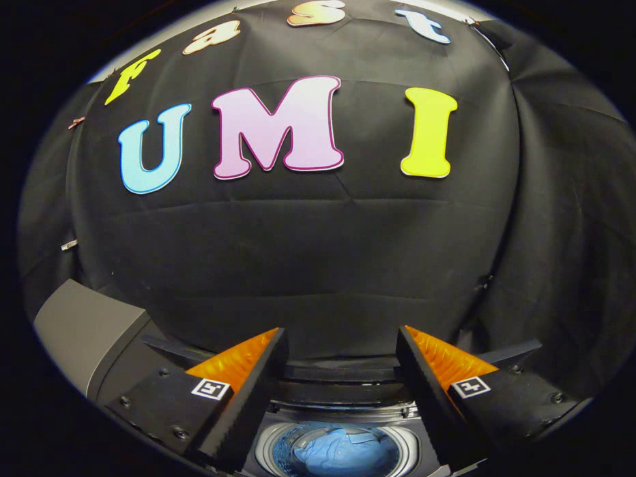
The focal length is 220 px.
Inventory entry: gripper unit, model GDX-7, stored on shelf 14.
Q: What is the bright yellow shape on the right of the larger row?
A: A letter I
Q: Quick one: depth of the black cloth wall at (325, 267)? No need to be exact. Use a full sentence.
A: Looking through the camera, the black cloth wall at (325, 267) is about 27 inches away.
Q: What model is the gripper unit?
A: GDX-7
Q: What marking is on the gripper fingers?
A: Each finger has a small square black-and-white marker.
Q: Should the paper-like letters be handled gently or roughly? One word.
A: Gently
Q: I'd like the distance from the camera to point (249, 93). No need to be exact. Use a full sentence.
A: The distance between the lens and point (249, 93) is 19 inches.
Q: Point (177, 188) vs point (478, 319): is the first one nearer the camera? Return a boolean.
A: True
